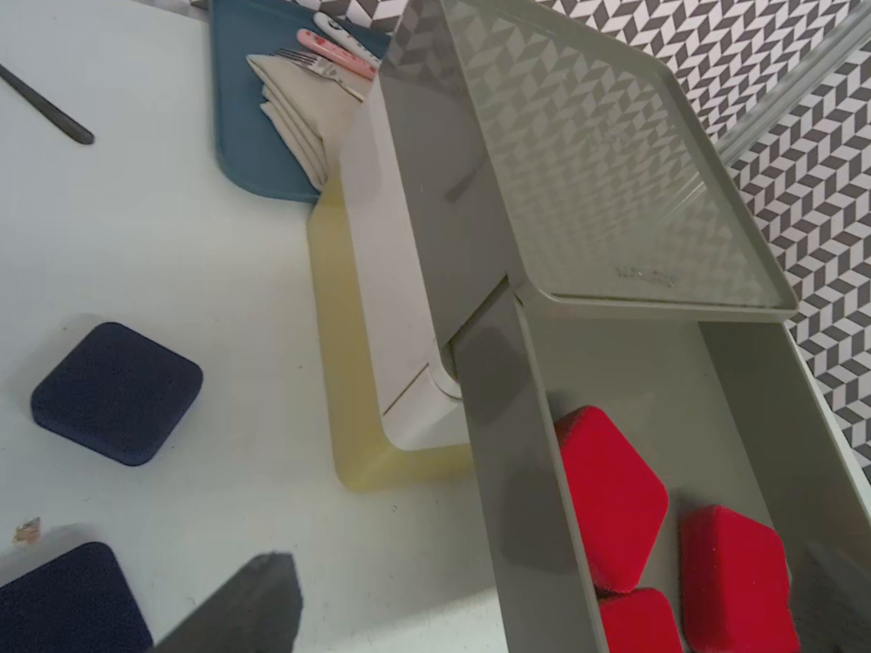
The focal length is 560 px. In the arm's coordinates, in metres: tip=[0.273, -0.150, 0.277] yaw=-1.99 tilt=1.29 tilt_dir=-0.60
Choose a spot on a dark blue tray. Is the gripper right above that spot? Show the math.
Dark blue tray: pixel (251, 104)
Spot straight below the gripper: below the picture
Offset right in the picture ≈ -0.101 m
Offset up in the picture ≈ 0.351 m
Picture right, in the arm's axes = (cos(yaw), sin(yaw)) = (cos(-1.99), sin(-1.99)) = (-0.407, -0.913)
Picture up, in the arm's axes = (-sin(yaw), cos(yaw)) = (0.913, -0.407)
Move = offset right × picture right + offset up × picture up = -0.101 × (-0.407, -0.913) + 0.351 × (0.913, -0.407) = (0.362, -0.051) m
Target = tip + move = (0.273, -0.150) + (0.362, -0.051) = (0.635, -0.201) m
Length of the move = √(0.362² + (-0.051)²) = 0.366 m
Lined up (within 0.02 m)? 0.366 ≥ 0.02, so no
